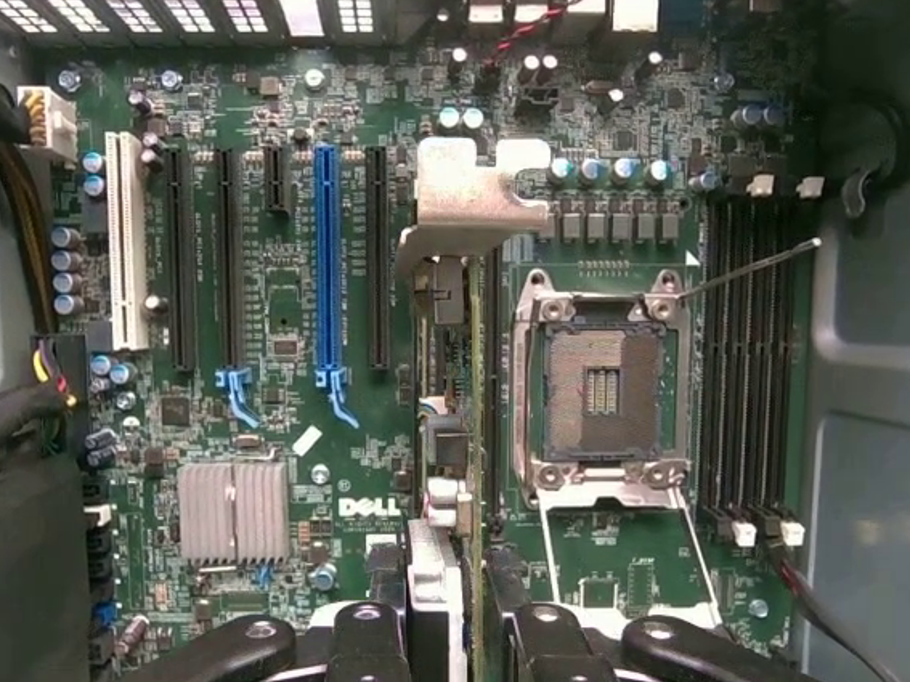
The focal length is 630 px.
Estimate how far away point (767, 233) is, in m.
0.265
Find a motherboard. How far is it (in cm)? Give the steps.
Pixel: (308, 385)
Edges: (88, 344), (805, 330)
Size in pixels = sqrt((805 - 88)^2 + (344 - 330)^2) = 717 px
Physical size: about 30.5 cm
Depth = focal length * physical size / size in pixels = 630 * 30.5 / 717 = 26.8 cm
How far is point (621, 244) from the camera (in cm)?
26.6
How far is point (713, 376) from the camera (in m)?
0.269
